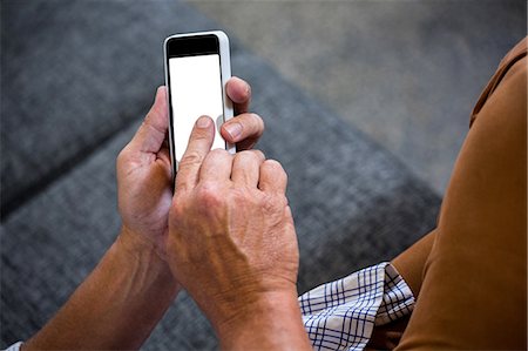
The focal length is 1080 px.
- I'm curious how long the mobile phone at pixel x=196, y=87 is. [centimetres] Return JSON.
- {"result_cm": 12.5}
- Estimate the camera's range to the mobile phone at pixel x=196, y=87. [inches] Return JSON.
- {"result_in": 36.5}
